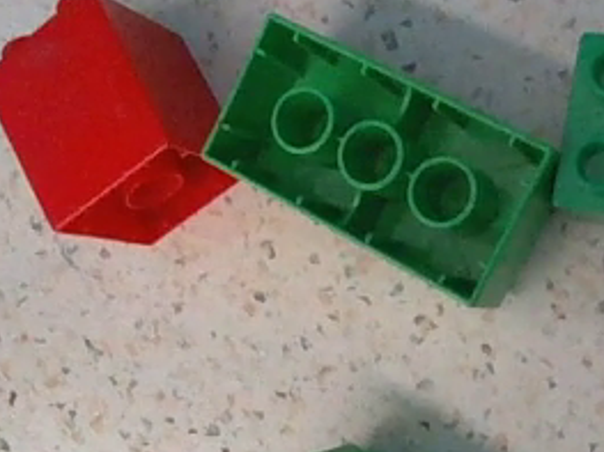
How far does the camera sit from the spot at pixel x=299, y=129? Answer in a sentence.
The spot at pixel x=299, y=129 is at a depth of 0.183 meters.
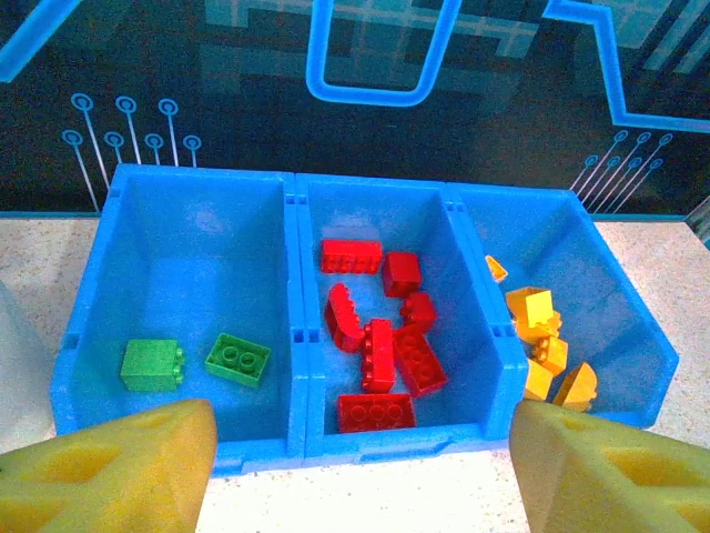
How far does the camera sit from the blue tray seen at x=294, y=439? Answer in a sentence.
The blue tray seen at x=294, y=439 is at a depth of 0.296 meters.
